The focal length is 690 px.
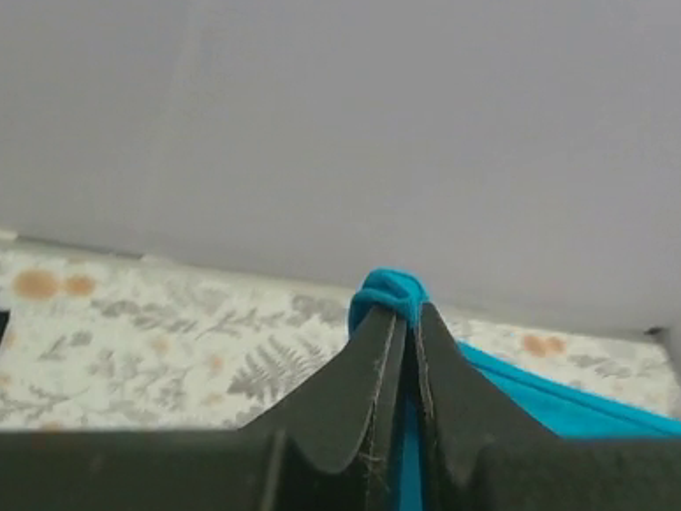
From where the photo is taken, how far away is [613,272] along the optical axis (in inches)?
36.81

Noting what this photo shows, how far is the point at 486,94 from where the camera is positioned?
0.69m

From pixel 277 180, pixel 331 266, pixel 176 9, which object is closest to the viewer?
pixel 176 9

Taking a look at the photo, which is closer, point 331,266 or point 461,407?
point 461,407

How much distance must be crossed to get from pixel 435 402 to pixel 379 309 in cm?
4.8

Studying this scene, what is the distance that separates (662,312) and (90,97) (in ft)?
2.79

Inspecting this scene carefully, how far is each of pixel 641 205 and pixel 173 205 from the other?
56.4cm

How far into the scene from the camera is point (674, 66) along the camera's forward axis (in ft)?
2.25

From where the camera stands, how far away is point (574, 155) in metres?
0.76

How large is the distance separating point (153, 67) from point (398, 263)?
1.246 feet

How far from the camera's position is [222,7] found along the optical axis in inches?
23.61

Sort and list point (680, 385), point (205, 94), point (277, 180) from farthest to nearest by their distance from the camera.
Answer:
1. point (680, 385)
2. point (277, 180)
3. point (205, 94)

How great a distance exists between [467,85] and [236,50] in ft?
0.74

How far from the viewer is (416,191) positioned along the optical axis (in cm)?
78.1

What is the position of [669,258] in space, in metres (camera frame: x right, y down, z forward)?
(0.461, 0.004, 0.925)

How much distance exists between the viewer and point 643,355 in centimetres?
99.8

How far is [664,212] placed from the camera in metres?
0.85

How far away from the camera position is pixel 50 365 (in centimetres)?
67.2

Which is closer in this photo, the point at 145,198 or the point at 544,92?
the point at 544,92

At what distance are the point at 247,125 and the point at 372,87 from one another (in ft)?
0.43

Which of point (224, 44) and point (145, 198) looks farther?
point (145, 198)

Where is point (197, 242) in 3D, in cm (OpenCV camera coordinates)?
(-16.1, -1.6, 80.8)

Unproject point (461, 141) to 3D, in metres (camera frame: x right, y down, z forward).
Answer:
(0.131, -0.123, 0.733)
